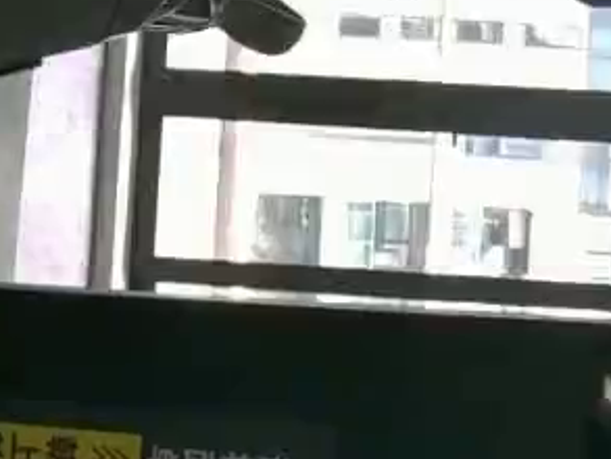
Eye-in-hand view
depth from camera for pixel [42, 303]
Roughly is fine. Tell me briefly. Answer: 42 cm from the camera.
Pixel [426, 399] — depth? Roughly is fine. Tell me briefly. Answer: I'd say 39 cm.
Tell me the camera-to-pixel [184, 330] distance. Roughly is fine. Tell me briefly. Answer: Looks like 41 cm.
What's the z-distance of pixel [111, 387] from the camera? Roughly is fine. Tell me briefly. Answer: Maybe 41 cm.
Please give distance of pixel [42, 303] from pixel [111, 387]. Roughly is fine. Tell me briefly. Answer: About 5 cm.
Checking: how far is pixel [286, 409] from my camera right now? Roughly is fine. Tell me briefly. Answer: Maybe 40 cm.
